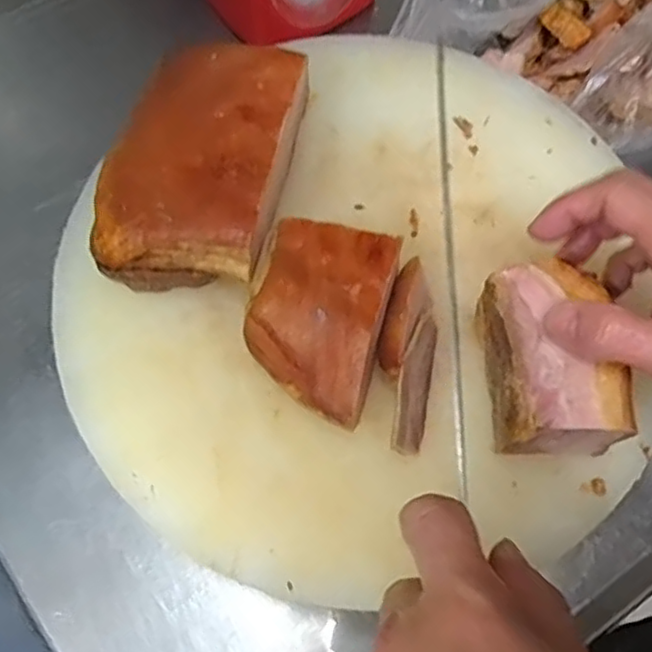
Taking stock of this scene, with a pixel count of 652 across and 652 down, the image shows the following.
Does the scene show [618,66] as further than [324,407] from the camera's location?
Yes

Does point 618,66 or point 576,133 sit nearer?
point 576,133

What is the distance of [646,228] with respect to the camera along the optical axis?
0.289 m

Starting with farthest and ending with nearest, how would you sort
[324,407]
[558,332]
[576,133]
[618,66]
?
[618,66] > [576,133] > [324,407] > [558,332]

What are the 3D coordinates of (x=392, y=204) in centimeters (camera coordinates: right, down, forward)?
(4.3, -7.8, 42.3)

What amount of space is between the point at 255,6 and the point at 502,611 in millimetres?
510

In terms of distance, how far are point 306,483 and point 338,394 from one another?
5.6 centimetres

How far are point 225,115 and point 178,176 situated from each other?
0.048 metres

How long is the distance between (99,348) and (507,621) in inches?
10.18

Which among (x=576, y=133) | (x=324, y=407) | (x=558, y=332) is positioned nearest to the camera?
(x=558, y=332)

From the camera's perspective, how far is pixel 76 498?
1.473ft

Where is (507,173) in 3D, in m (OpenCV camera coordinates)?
(0.117, -0.098, 0.425)

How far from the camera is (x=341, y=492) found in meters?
0.350

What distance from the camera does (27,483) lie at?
17.74 inches

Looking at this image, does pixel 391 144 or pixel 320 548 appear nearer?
pixel 320 548

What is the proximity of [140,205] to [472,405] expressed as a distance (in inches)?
8.24

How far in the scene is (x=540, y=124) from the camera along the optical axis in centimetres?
43.2

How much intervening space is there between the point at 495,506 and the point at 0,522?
325mm

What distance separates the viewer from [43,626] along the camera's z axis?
1.383 ft

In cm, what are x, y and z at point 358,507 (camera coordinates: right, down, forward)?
(1.7, 9.6, 34.8)

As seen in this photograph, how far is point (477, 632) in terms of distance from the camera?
201 millimetres

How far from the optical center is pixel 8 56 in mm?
600

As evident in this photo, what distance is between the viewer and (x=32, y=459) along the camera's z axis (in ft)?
1.495
